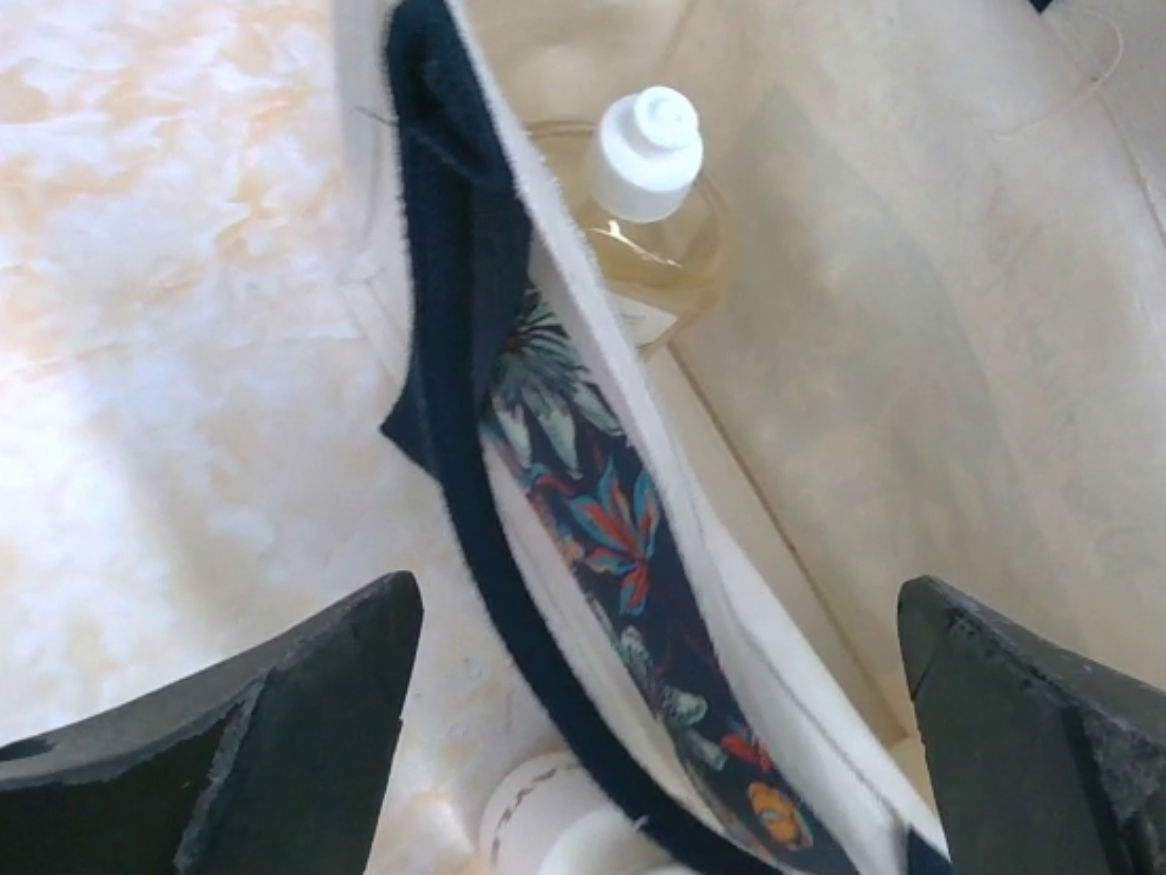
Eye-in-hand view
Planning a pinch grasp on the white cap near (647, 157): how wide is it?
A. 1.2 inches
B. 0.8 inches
A.
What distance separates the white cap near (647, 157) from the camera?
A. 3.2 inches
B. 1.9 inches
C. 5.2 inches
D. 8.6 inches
D.
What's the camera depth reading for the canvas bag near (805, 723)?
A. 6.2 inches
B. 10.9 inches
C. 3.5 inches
A.
